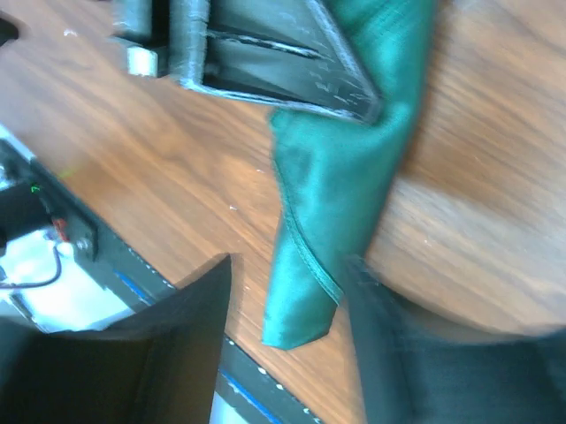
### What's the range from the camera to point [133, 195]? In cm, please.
34.3

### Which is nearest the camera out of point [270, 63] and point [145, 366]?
point [145, 366]

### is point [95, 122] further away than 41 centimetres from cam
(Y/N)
N

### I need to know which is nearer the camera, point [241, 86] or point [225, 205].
point [241, 86]

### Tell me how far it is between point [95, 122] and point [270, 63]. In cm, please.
25.2

